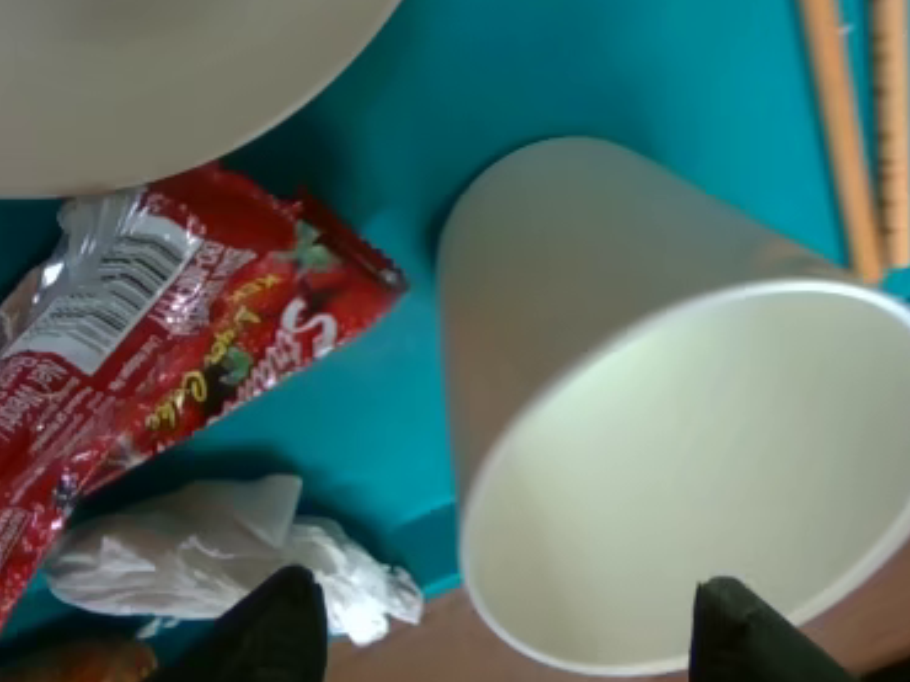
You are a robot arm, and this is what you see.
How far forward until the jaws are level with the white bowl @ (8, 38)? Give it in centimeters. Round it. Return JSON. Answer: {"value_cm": 6}
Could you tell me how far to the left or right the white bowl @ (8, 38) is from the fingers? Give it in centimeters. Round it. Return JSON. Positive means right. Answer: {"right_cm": -8}
